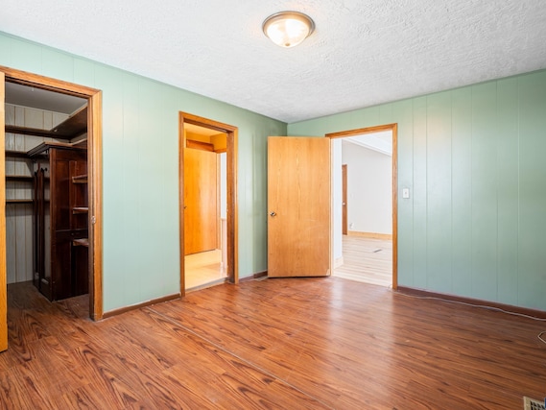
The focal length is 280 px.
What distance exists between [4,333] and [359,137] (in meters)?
5.87

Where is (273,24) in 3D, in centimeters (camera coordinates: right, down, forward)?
(1, -126, 195)

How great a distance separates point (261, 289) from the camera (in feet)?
11.8

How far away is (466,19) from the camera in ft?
6.41

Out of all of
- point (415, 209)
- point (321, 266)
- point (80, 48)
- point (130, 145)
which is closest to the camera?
point (80, 48)

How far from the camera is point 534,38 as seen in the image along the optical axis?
217 cm

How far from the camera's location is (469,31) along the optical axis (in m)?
2.08

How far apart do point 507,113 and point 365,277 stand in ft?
8.48

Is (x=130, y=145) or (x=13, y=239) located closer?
(x=130, y=145)

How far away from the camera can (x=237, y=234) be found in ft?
12.8

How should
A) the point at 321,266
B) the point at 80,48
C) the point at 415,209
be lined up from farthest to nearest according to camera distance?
the point at 321,266 → the point at 415,209 → the point at 80,48

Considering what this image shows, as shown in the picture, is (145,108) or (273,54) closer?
(273,54)

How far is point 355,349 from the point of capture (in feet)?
6.99

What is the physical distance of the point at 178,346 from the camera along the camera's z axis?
2.17 meters

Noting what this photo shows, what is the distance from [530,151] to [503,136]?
0.87ft

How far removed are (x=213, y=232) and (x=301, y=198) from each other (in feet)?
9.10

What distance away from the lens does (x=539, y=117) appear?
8.88 ft

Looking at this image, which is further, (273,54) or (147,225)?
(147,225)

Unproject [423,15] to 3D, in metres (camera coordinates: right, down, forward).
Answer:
(1.03, -1.29, 1.91)

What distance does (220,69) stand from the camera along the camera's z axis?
272 centimetres

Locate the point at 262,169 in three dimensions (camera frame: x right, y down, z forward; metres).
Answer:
(-0.16, -0.54, 4.29)

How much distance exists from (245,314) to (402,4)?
280 centimetres

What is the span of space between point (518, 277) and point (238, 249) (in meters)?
3.15
